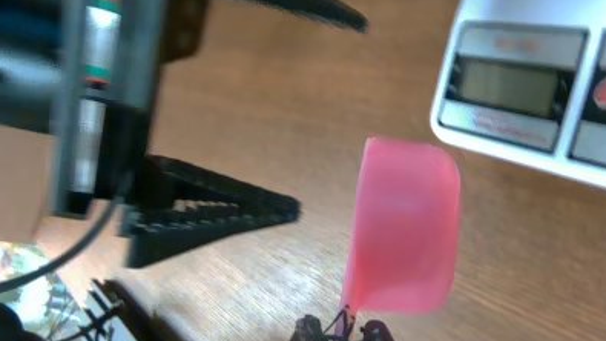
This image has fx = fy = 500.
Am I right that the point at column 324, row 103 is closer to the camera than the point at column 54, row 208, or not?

No.

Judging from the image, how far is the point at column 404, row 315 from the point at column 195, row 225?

Approximately 0.129 meters.

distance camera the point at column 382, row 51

The depth is 0.327 meters.

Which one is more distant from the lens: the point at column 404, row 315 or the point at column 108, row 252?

The point at column 108, row 252 is the more distant one.

